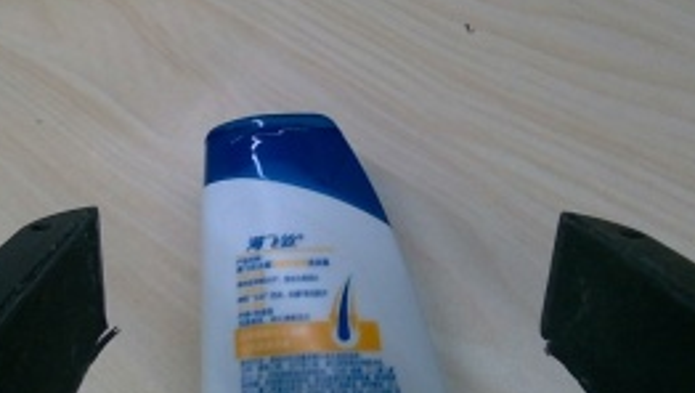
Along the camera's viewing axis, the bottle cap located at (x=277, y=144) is 162 mm out.
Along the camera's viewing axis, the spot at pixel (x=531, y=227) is 194 mm out.
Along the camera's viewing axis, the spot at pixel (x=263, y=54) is 224 mm out.
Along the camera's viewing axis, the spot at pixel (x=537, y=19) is 237 mm out.
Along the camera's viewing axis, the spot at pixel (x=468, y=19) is 236 mm out.
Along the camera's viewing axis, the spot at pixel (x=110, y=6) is 233 mm out.
